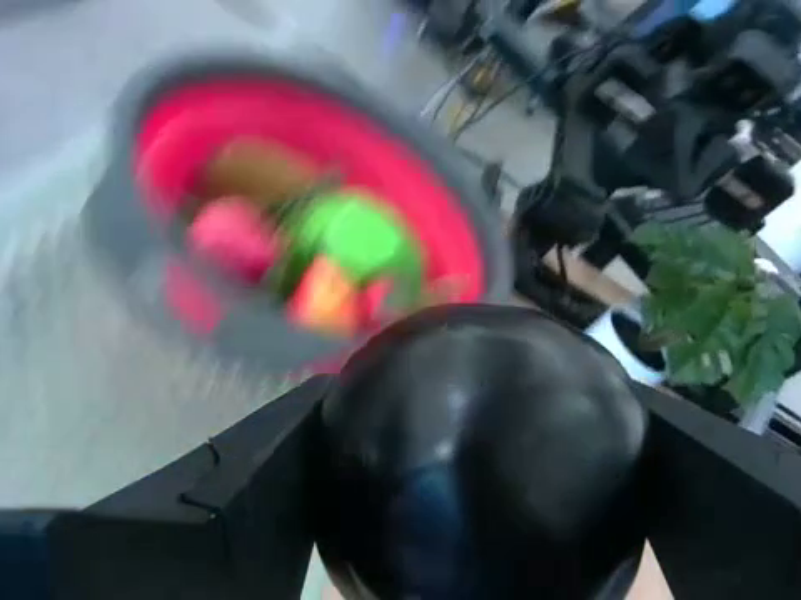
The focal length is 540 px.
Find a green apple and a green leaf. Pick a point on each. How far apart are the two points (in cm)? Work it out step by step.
Green apple: pixel (354, 234), depth: about 24.6 cm
Green leaf: pixel (721, 309), depth: about 49.8 cm
Difference in the image plane: about 30.9 cm
Depth difference = 49.8 - 24.6 = 25.2 cm
Straight-line distance = sqrt(difference in the image plane^2 + depth difference^2) = sqrt(30.9^2 + 25.2^2) = 39.9 cm
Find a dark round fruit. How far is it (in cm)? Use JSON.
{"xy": [469, 437], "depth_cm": 7.4}
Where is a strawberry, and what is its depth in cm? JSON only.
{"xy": [229, 242], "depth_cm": 19.9}
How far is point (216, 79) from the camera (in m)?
0.274
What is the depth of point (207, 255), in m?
0.193
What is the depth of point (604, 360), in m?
0.089
